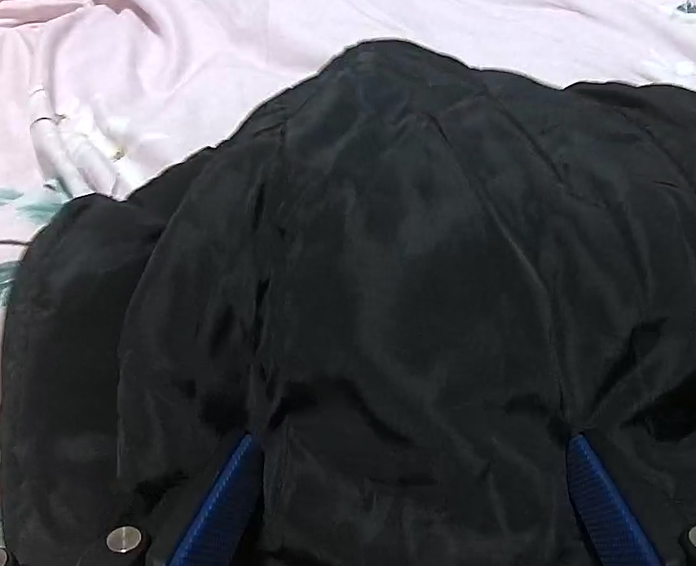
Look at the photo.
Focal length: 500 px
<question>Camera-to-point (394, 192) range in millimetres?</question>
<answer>124</answer>
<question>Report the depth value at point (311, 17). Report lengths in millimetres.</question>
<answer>318</answer>
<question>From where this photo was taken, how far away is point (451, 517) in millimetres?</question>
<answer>92</answer>
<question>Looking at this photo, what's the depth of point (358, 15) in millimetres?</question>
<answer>321</answer>
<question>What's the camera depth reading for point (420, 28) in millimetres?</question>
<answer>315</answer>
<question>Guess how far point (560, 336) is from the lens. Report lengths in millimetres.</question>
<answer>111</answer>
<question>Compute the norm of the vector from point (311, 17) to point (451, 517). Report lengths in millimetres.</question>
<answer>329</answer>
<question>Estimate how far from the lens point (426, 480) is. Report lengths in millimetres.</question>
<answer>97</answer>
